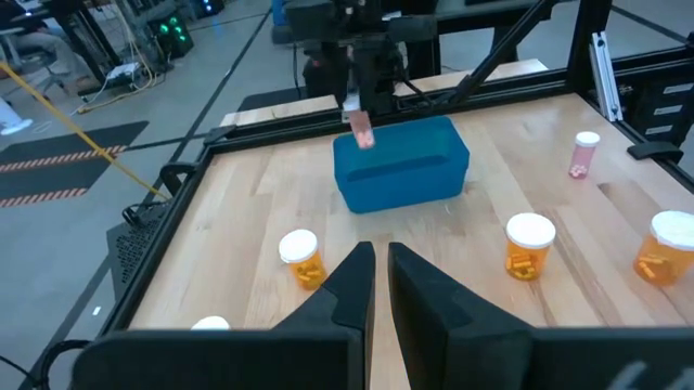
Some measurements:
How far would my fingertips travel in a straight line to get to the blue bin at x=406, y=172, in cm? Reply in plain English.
roughly 36.7 centimetres
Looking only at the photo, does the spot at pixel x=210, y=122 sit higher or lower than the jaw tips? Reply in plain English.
The spot at pixel x=210, y=122 is higher in the photo.
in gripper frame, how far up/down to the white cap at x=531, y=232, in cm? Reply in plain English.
It's 9.8 centimetres down in the gripper's frame.
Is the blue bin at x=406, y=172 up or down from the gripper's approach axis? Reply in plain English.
Move the gripper down.
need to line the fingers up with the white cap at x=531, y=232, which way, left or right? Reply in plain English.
For the white cap at x=531, y=232, it's right.
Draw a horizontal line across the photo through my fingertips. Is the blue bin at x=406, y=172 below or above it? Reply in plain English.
The blue bin at x=406, y=172 appears above the fingertips in the photo.
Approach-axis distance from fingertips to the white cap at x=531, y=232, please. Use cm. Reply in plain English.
Roughly 22.7 centimetres ahead of the tips.
